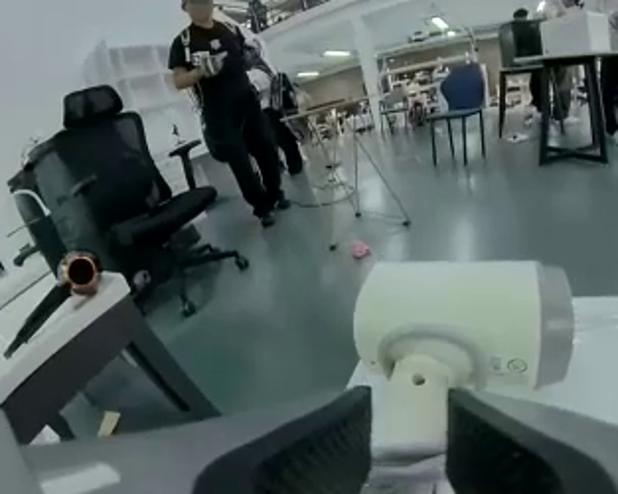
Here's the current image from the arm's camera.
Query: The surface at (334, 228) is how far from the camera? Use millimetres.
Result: ~1713 mm
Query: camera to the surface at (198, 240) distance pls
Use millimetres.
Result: ~2200 mm
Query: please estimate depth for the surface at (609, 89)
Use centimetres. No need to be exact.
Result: ~140 cm
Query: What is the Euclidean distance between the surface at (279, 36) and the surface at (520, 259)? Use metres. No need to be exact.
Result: ~6.56 m
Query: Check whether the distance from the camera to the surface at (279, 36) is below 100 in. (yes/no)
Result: No
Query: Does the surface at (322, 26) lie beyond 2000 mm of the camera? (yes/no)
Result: Yes
